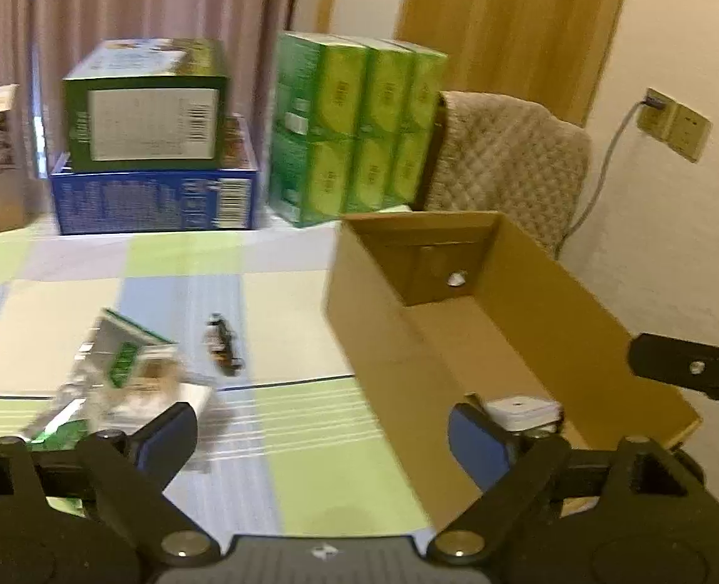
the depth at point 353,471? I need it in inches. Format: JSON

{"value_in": 15.1}

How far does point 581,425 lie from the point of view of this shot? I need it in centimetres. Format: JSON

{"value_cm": 45.4}

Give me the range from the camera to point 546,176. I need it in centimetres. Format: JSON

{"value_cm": 92.2}

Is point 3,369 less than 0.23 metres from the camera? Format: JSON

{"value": false}

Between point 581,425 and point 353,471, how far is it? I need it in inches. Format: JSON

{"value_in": 10.1}

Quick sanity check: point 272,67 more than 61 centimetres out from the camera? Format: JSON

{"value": true}

